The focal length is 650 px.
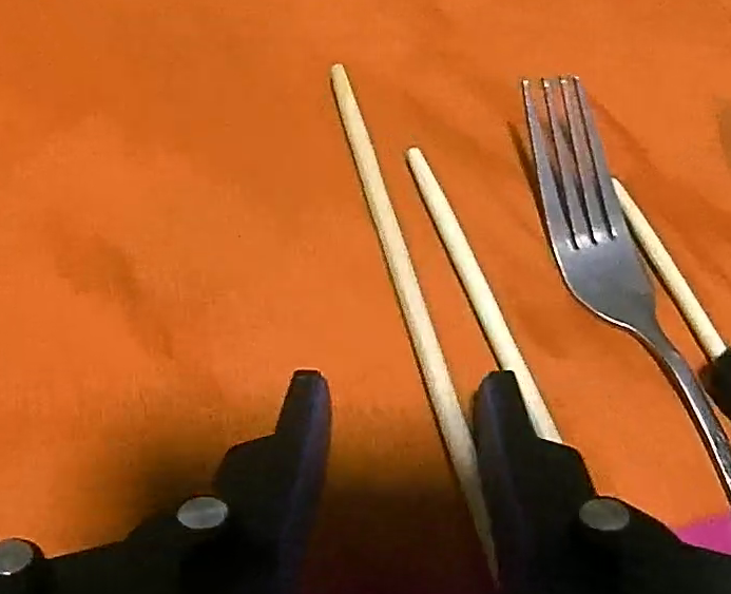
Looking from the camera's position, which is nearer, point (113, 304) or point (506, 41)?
point (113, 304)

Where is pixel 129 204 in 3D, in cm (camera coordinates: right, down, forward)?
(-5.3, -2.0, 13.8)

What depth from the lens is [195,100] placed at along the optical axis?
0.153 m

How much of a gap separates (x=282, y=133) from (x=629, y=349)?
9.7cm

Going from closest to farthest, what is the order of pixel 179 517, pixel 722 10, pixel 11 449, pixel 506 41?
1. pixel 179 517
2. pixel 11 449
3. pixel 506 41
4. pixel 722 10

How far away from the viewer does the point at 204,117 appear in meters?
0.151

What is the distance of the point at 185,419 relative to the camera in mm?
121

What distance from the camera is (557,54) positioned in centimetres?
18.1

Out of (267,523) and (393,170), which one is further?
(393,170)

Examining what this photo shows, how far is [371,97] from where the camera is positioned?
0.162m

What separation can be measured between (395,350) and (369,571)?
4.5 cm

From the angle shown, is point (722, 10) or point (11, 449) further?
point (722, 10)

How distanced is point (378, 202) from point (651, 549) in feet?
0.316

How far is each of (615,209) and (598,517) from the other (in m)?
0.096

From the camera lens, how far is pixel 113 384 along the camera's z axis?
0.121 metres

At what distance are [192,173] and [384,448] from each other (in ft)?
0.246

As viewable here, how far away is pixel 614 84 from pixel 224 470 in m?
0.157

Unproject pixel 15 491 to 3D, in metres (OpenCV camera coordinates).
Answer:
(-0.068, 0.039, 0.109)

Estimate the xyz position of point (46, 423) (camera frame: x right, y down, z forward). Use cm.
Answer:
(-6.3, 2.6, 11.6)

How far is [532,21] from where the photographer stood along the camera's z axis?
18.5 cm

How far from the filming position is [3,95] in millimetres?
143

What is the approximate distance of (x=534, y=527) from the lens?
3.19 inches

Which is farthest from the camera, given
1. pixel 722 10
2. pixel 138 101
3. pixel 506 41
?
pixel 722 10
